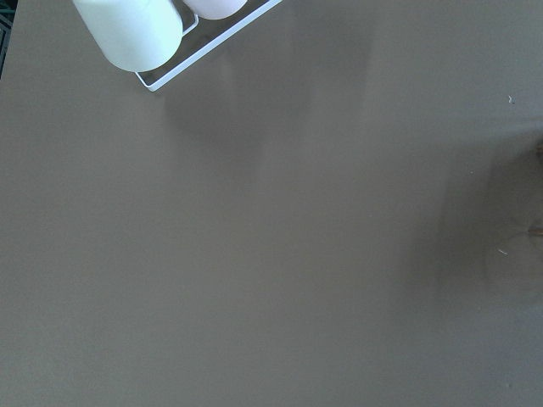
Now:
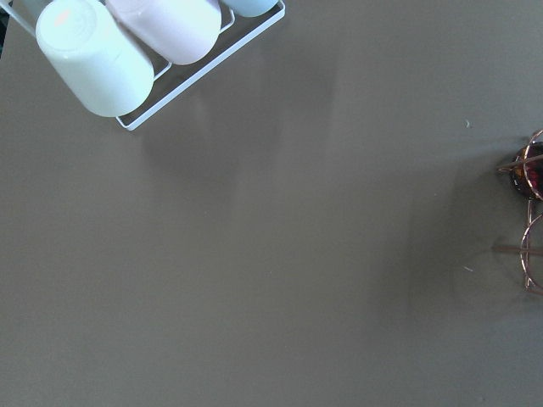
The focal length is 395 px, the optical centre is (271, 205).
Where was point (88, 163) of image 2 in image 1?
[107, 124]
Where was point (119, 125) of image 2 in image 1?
[140, 85]
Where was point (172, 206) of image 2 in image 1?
[194, 173]
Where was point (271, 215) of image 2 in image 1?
[297, 187]
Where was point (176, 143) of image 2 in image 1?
[200, 107]
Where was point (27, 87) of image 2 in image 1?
[45, 42]
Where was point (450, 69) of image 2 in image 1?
[495, 39]
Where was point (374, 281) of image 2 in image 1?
[402, 261]
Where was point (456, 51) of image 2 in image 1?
[503, 19]
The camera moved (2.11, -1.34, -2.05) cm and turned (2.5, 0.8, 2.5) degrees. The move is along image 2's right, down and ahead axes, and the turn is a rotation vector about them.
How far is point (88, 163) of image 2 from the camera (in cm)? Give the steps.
Match in image 1: (107, 124)
Lens distortion: small
With the camera's turn undone = (107, 124) rotated by (-2.5, -0.8, -2.5) degrees = (99, 149)
Parallax in y = 149 - 163 = -14 px
Pixels from centre = 149 - 205 = -56 px
Depth = (focal length * move down - pixels from centre * move ahead) / parallax = (395 * (-1.34) - (-56) * (-2.05)) / (-14) = (-529.3 - 114.8) / (-14) = -644.1 / (-14) = 46.0 cm
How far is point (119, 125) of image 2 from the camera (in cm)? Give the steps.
Match in image 1: (140, 85)
Lens distortion: small
With the camera's turn undone = (140, 85) rotated by (-2.5, -0.8, -2.5) degrees = (131, 109)
Parallax in y = 109 - 125 = -16 px
Pixels from centre = 109 - 205 = -96 px
Depth = (focal length * move down - pixels from centre * move ahead) / parallax = (395 * (-1.34) - (-96) * (-2.05)) / (-16) = (-529.3 - 196.8) / (-16) = -726.1 / (-16) = 45.4 cm
